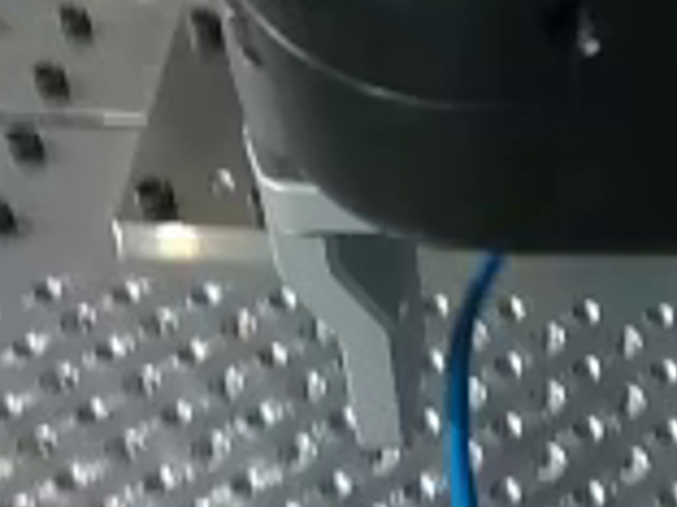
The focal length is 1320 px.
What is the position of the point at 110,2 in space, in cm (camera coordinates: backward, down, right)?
(-45.1, -8.1, -7.2)

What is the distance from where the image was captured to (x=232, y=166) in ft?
1.258

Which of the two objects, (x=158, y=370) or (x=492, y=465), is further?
(x=158, y=370)

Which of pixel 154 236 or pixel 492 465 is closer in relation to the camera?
pixel 492 465

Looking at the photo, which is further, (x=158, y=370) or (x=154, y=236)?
(x=154, y=236)

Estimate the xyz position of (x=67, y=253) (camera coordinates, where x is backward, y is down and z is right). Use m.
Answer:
(-0.370, 0.001, -0.071)

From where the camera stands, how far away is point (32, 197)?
1.268 ft

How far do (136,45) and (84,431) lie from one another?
0.153m

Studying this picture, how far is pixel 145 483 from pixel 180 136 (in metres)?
0.118

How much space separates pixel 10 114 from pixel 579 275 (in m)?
0.176

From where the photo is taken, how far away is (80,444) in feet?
1.060

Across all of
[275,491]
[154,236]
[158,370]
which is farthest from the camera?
[154,236]

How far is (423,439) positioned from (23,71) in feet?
0.615

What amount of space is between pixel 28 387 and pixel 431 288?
10.3cm

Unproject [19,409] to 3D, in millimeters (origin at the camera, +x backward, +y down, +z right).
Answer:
(-334, 38, -76)

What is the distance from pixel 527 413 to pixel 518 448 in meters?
0.011

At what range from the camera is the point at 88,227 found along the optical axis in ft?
1.236

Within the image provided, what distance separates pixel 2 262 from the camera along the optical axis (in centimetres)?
36.8

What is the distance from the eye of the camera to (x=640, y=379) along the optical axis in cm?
32.6

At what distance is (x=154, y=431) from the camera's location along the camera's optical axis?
12.77 inches

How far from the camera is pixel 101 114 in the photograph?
16.20 inches

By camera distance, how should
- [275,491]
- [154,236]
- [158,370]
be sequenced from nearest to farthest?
[275,491] → [158,370] → [154,236]

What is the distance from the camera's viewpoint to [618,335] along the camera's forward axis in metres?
0.337
